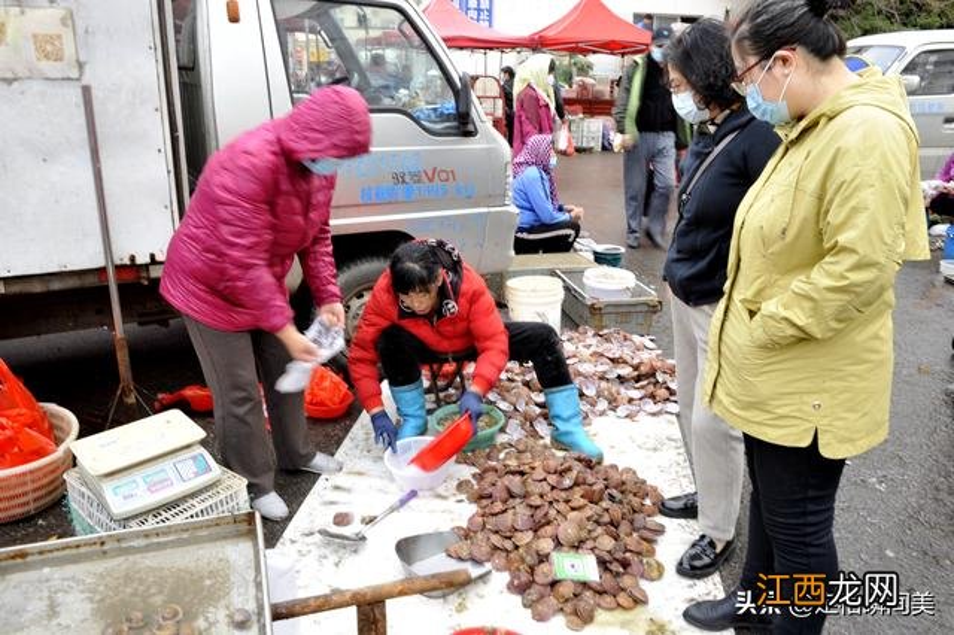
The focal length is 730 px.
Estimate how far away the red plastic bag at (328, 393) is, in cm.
406.2
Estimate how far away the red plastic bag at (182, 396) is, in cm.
406.6
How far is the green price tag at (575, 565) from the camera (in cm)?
268.8
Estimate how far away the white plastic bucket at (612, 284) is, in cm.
506.6
